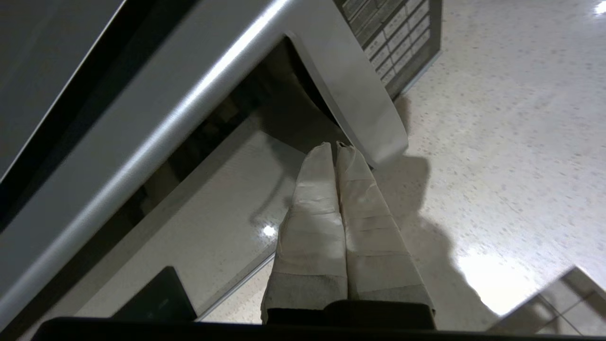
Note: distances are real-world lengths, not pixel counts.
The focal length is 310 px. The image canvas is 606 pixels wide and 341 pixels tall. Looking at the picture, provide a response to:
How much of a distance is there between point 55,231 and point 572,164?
1.288ft

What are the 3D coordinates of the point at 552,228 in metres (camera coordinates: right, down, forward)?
(0.234, 0.053, 0.284)

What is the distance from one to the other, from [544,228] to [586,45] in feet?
0.596

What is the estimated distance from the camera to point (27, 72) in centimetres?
12.7

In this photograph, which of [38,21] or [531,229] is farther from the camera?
[531,229]

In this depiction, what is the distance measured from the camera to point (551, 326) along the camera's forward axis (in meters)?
0.276

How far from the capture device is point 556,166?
0.947 ft

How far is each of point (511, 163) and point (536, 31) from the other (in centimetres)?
13.9

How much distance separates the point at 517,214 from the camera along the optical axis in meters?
0.296

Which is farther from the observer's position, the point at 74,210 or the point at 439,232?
the point at 439,232

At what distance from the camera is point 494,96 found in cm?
31.7

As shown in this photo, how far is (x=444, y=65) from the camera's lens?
13.39 inches

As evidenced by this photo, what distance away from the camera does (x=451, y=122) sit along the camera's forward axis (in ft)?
1.081

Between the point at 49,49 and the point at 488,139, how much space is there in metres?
0.351

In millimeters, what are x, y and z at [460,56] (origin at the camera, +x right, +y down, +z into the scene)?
(172, -127, 335)

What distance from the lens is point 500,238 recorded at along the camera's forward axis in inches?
11.74

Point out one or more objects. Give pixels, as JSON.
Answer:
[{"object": "keypad", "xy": [393, 38]}]
